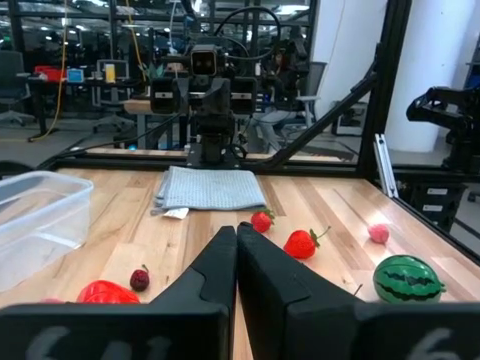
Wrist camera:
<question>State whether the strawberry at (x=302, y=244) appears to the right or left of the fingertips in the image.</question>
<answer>right</answer>
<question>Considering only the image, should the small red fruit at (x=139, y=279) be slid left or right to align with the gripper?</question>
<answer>right</answer>
